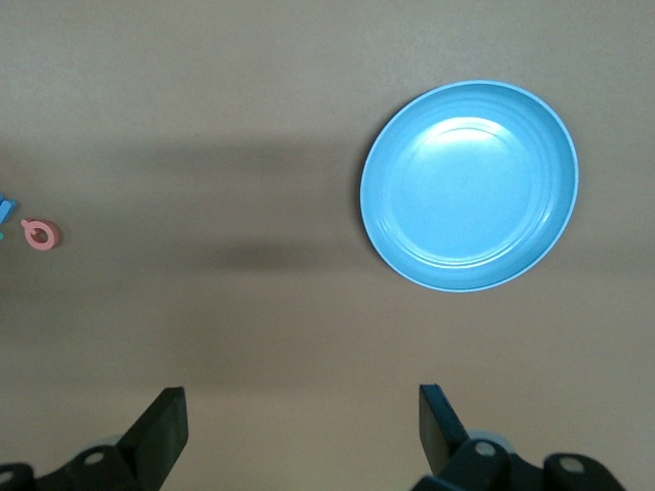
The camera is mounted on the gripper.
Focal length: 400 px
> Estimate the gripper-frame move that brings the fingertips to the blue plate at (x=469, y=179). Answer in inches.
right 5.8 inches, then up 3.9 inches, then forward 9.0 inches
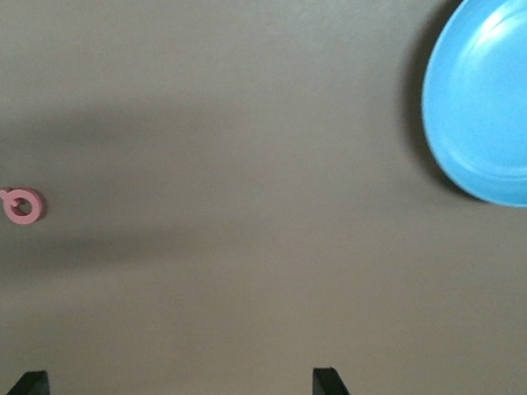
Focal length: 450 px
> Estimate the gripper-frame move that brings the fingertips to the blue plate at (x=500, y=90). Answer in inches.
right 9.8 inches, then up 5.3 inches, then forward 8.4 inches
